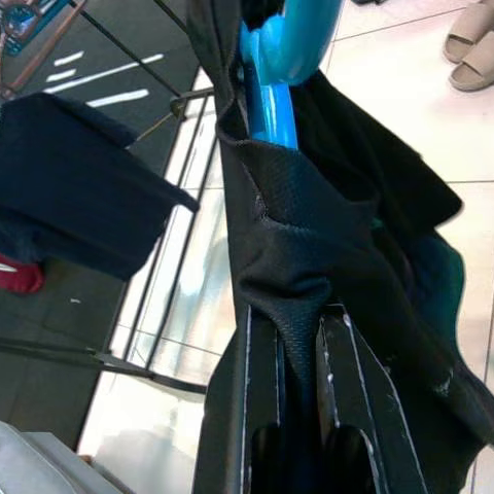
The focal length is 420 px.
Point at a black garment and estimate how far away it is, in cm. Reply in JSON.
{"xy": [68, 149], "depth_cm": 87.5}
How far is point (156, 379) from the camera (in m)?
1.10
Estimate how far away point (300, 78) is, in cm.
10.3
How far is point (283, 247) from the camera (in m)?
0.09
